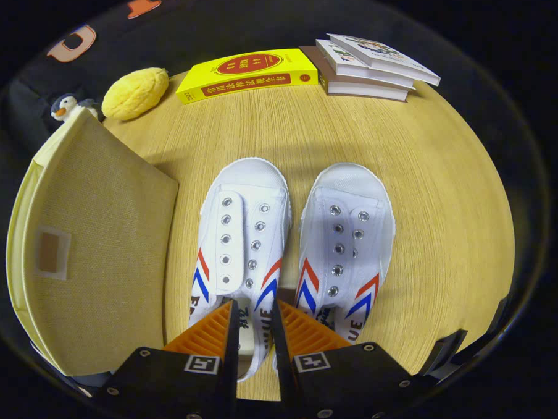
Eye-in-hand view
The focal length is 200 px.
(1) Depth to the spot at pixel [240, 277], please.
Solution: 0.132 metres
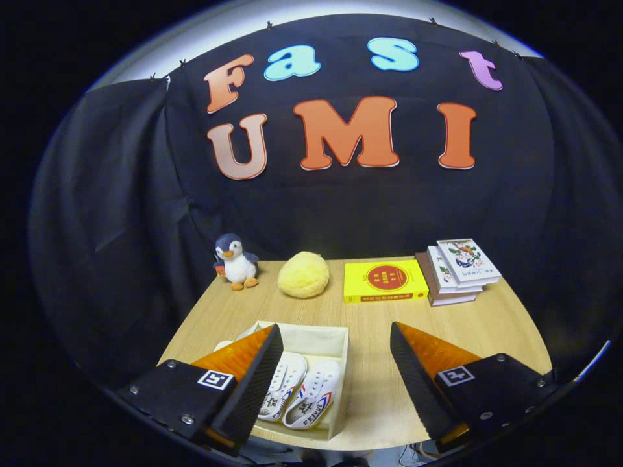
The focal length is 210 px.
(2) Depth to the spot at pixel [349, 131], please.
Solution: 0.626 metres
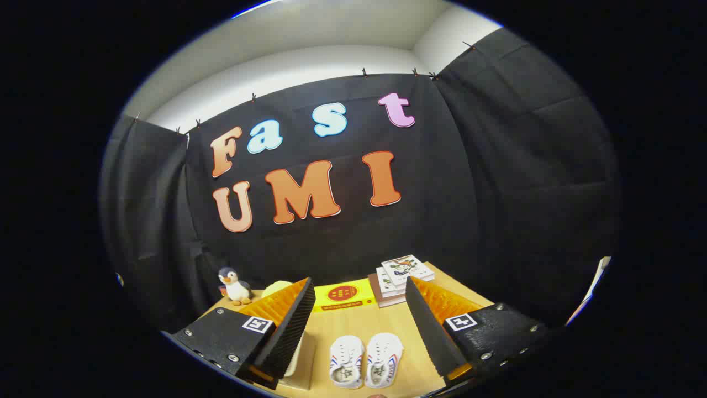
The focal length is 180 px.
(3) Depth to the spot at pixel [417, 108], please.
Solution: 0.871 metres
